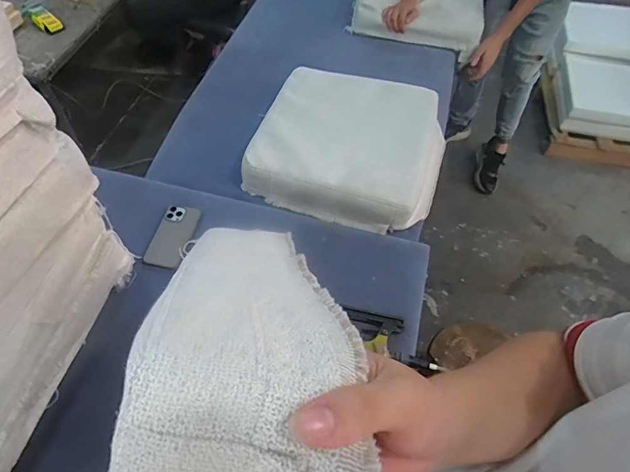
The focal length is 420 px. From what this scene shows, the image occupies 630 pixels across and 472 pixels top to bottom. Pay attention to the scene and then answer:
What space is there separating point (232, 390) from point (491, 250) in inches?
80.16

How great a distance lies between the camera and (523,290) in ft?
6.303

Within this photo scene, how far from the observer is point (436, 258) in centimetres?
195.3

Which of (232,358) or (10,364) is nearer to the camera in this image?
(232,358)

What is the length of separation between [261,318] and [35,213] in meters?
0.449

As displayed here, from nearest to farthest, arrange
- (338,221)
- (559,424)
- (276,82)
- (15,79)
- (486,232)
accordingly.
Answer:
(559,424), (15,79), (338,221), (276,82), (486,232)

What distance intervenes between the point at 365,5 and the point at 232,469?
5.490ft

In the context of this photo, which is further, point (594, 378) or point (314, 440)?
point (594, 378)

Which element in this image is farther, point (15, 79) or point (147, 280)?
point (147, 280)

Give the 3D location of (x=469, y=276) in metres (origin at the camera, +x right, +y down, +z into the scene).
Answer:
(0.688, 0.184, 1.926)

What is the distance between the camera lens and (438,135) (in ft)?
3.956

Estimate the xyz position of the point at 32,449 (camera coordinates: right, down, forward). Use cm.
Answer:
(-47.7, 36.1, 68.1)

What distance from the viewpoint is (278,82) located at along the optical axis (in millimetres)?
1483

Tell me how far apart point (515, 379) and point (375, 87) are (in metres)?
1.000

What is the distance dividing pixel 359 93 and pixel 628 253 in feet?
5.707

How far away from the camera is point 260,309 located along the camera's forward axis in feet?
0.894

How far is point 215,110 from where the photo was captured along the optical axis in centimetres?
145.7

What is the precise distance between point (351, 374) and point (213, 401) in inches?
3.03

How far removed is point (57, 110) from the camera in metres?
2.043

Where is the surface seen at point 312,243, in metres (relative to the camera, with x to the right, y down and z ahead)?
(-0.008, 0.018, 0.951)

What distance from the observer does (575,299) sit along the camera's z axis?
1937 millimetres

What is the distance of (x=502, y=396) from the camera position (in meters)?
0.328

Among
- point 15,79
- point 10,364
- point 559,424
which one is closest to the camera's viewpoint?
point 559,424
